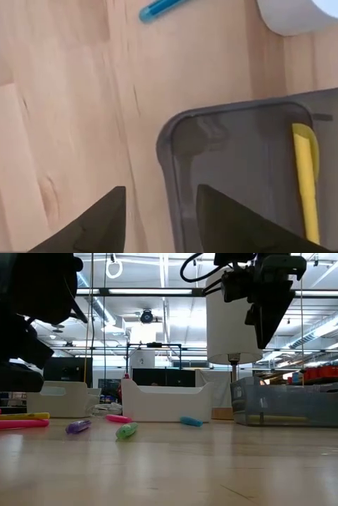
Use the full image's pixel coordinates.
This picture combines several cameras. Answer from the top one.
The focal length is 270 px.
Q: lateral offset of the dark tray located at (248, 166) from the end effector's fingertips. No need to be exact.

right 9cm

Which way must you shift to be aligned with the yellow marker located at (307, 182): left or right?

right

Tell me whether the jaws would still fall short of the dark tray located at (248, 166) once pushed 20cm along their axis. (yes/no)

no

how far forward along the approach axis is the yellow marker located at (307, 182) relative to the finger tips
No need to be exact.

around 10cm

